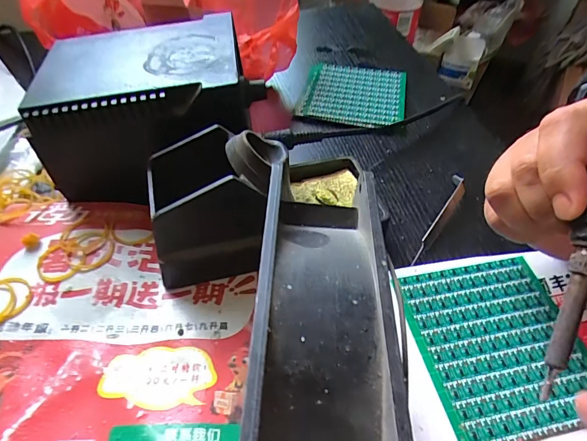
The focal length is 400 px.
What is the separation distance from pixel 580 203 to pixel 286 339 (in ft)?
0.478

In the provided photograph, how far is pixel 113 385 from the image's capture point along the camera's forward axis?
20.9cm

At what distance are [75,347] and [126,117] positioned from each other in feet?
0.467

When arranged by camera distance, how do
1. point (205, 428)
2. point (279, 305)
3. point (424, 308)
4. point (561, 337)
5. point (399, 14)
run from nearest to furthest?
point (279, 305), point (561, 337), point (205, 428), point (424, 308), point (399, 14)

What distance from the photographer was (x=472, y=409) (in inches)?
8.10

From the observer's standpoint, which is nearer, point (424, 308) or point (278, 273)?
point (278, 273)

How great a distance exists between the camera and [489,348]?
228 millimetres

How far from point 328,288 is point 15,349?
203mm

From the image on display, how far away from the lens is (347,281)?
11.8 centimetres

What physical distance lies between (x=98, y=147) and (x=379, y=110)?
25.2 centimetres

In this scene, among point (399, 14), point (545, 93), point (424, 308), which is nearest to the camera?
point (424, 308)

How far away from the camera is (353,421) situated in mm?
99

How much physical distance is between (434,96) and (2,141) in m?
0.848

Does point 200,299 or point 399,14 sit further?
point 399,14

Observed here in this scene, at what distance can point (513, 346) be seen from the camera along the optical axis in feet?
0.748

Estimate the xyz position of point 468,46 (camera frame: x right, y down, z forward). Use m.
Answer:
(0.396, -0.393, 0.900)

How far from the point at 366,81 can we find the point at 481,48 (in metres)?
0.650

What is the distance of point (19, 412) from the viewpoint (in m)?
0.197

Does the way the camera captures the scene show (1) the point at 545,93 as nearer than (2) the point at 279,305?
No

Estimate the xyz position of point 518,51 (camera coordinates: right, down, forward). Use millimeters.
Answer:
(703, -527, 1245)

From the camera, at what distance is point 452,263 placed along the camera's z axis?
265mm

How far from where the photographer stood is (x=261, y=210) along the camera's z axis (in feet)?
0.770

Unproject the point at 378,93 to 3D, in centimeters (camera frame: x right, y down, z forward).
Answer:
(8.7, -12.9, 40.6)
